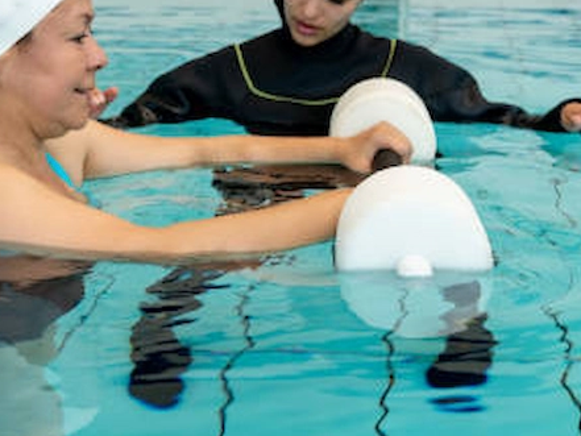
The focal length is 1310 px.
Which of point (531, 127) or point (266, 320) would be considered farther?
point (531, 127)

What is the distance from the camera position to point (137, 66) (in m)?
7.46

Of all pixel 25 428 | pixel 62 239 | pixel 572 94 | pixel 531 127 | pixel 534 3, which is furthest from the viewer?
pixel 534 3

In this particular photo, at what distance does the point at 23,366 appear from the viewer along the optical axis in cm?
236

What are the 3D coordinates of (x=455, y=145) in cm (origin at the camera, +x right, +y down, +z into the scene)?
(63, -28, 510)

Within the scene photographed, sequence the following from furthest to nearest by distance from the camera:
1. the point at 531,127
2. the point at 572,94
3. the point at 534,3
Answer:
the point at 534,3 → the point at 572,94 → the point at 531,127

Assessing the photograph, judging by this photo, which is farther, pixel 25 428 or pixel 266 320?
pixel 266 320

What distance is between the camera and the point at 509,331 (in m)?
2.68

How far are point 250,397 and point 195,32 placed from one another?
6.98 m

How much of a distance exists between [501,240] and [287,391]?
122cm

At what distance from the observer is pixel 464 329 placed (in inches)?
103

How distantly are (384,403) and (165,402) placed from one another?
382 millimetres

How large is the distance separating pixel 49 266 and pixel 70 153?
95cm

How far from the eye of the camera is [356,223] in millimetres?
2692

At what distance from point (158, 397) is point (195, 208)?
1.51 meters

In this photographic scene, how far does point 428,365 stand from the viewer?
248 cm

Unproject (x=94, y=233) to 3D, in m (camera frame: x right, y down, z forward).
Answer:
(-0.38, 0.03, 2.54)

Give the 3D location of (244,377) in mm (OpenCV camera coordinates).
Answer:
(-86, 293, 2433)

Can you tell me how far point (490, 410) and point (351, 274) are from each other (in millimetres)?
533

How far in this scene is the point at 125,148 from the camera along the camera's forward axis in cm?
369

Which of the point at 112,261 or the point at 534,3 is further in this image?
the point at 534,3

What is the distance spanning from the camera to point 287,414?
7.53 feet

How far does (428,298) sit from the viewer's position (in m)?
2.69
